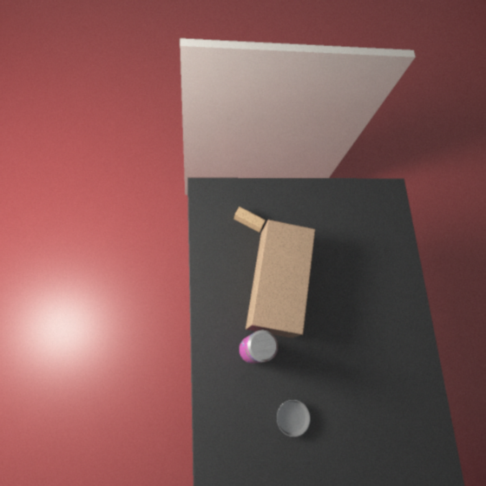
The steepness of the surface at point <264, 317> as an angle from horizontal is 0 degrees.
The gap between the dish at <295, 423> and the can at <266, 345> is 8.9 cm.
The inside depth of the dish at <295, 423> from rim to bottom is 1.6 cm.
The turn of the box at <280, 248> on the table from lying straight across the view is 80 degrees.
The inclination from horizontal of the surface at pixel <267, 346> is 0 degrees.
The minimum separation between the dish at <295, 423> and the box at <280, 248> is 11.9 cm.
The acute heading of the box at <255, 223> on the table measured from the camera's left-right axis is 27 degrees.
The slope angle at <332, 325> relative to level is 0 degrees.
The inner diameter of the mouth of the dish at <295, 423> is 6.3 cm.
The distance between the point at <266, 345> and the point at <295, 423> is 20.4 cm.
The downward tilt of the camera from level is 71 degrees.
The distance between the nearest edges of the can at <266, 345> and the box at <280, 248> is 1.1 cm.
